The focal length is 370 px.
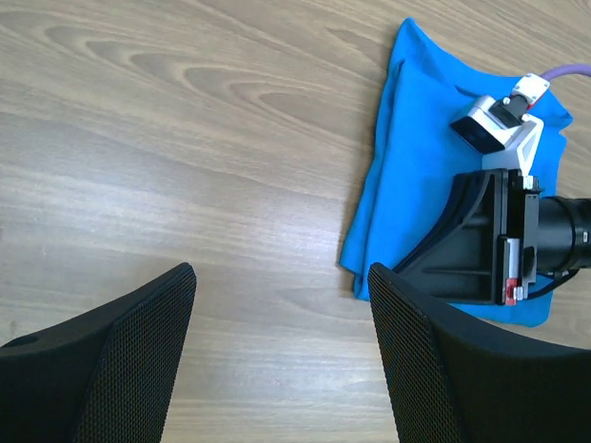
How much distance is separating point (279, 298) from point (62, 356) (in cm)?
22.0

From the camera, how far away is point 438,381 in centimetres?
7.9

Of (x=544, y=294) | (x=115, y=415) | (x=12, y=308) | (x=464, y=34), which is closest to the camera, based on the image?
(x=115, y=415)

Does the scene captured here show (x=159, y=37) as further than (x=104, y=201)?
Yes

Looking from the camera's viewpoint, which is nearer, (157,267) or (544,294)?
(157,267)

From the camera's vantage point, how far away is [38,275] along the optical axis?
0.226m

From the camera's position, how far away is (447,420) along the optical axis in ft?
0.244

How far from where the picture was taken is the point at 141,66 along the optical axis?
257 millimetres

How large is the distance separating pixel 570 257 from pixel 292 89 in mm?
251

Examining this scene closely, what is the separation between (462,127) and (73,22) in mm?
298

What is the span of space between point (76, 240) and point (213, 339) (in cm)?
11.2

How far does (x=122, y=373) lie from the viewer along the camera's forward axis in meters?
0.088

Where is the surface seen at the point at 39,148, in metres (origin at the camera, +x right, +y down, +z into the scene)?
(-0.160, -0.046, 0.231)

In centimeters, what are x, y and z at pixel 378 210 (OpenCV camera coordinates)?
(6.7, -0.9, 30.0)

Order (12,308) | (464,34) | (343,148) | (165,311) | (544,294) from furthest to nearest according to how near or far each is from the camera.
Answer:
1. (464,34)
2. (544,294)
3. (343,148)
4. (12,308)
5. (165,311)

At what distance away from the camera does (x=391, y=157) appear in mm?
303

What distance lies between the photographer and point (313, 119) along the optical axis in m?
0.302

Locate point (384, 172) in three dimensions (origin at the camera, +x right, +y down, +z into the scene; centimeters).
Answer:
(7.2, -4.0, 30.3)

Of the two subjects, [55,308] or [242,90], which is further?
[242,90]

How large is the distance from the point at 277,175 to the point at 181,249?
3.56 inches

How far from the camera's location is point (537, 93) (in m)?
0.291

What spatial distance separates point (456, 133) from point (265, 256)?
0.200 meters

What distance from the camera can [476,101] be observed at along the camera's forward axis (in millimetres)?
294
